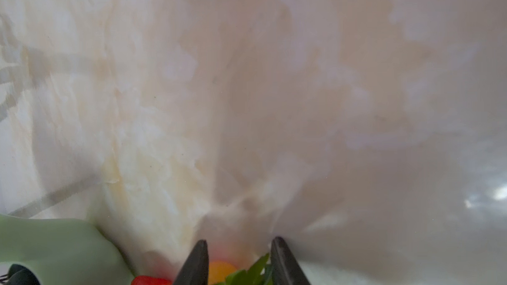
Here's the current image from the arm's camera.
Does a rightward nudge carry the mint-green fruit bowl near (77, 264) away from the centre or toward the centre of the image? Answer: toward the centre
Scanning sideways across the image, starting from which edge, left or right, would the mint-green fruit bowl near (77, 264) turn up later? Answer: right
